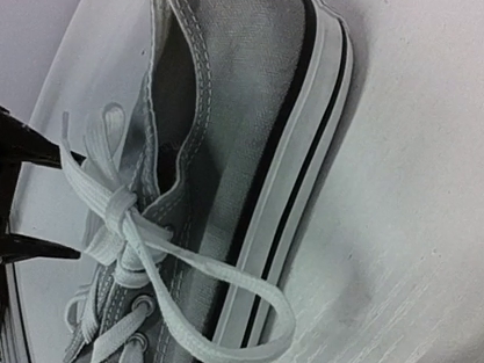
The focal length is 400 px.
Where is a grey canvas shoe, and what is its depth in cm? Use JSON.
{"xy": [197, 190], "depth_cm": 13.5}
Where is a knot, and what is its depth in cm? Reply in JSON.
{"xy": [122, 200], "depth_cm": 12.5}
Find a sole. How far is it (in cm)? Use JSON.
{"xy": [308, 132], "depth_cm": 12.6}
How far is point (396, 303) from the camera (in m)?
0.112
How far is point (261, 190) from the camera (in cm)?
12.7
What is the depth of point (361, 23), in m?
0.135
